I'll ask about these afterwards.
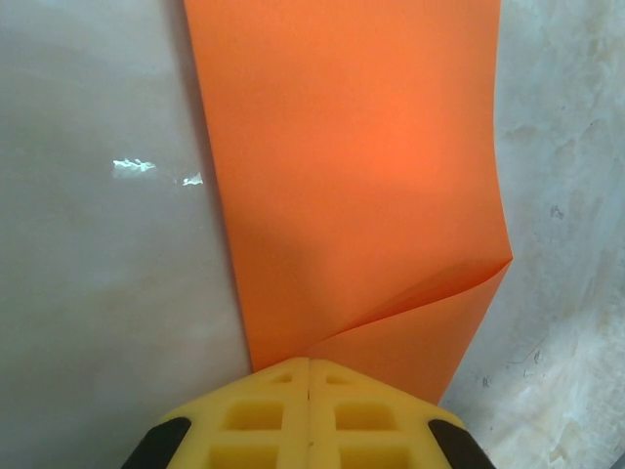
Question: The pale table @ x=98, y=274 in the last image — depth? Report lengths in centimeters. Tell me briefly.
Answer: It's roughly 6.5 cm from the lens.

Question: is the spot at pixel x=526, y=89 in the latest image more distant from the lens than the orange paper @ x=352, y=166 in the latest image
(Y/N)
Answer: Y

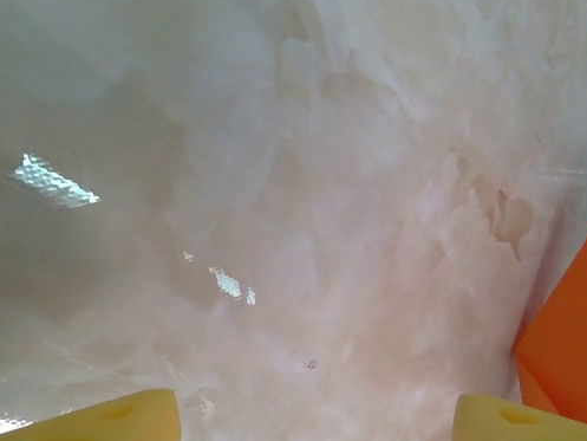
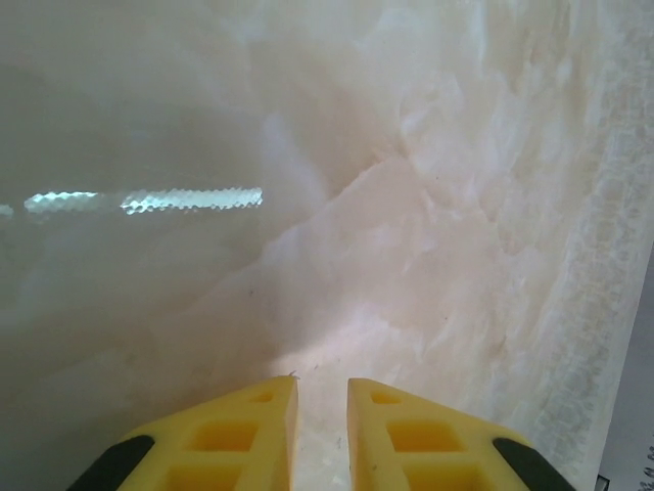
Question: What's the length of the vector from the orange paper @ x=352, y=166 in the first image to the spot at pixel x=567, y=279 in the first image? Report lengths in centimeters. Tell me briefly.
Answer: Just about 15.7 cm.

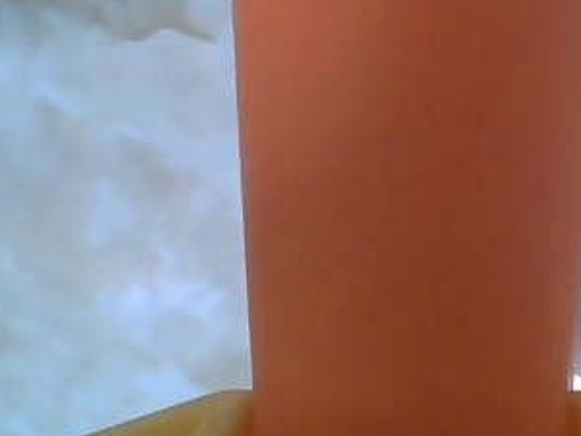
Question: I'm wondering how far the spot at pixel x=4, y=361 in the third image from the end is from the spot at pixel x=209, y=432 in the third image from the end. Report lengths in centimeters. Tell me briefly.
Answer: 6.4 cm

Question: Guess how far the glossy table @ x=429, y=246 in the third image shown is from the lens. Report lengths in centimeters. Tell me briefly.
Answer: About 13.2 cm.

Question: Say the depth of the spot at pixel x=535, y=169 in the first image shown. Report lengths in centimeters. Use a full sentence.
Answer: The spot at pixel x=535, y=169 in the first image shown sits about 14.8 cm away.

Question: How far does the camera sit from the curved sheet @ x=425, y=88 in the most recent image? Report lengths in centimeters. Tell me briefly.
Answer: About 7.2 cm from the camera.

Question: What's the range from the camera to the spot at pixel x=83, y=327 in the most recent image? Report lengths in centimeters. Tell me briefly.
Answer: Approximately 26.8 cm.

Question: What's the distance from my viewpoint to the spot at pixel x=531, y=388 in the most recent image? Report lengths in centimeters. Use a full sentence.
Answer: The camera is 8.5 cm from the spot at pixel x=531, y=388 in the most recent image.

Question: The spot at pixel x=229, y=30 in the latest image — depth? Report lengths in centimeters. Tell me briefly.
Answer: That's 20.8 cm.

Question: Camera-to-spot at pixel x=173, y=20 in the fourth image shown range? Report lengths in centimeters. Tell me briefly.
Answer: 21.7 cm.

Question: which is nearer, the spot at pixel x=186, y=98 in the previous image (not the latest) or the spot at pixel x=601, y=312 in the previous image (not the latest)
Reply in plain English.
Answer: The spot at pixel x=186, y=98 in the previous image (not the latest), it seems.

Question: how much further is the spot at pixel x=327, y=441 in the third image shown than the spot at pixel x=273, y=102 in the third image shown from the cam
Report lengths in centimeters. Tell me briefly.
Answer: It's 3.5 cm deeper.

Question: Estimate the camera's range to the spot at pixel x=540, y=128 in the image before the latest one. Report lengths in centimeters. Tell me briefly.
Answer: Looks like 17.3 cm.

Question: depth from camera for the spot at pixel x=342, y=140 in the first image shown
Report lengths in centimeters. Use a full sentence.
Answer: The spot at pixel x=342, y=140 in the first image shown sits about 9.0 cm away.

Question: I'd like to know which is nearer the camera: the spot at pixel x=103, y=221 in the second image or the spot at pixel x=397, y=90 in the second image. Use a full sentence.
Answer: The spot at pixel x=103, y=221 in the second image is in front.

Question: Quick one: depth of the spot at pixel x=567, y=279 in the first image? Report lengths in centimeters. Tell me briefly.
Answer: Estimated at 18.8 cm.

